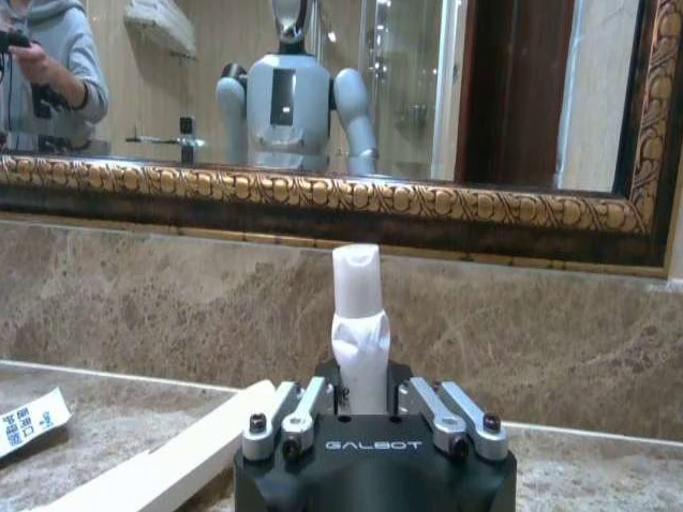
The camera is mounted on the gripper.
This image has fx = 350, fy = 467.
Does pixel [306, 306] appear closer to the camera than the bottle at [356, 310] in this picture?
No
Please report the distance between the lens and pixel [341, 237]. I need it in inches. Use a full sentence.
Pixel [341, 237] has a depth from the camera of 13.8 inches.
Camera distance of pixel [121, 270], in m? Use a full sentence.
From where the picture was taken, pixel [121, 270] is about 0.376 meters away.
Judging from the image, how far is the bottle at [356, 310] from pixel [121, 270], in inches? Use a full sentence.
The straight-line distance between the bottle at [356, 310] and pixel [121, 270] is 11.7 inches.
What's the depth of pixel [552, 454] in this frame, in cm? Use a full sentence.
Pixel [552, 454] sits 31.1 centimeters from the camera.
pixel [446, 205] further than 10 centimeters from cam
Yes
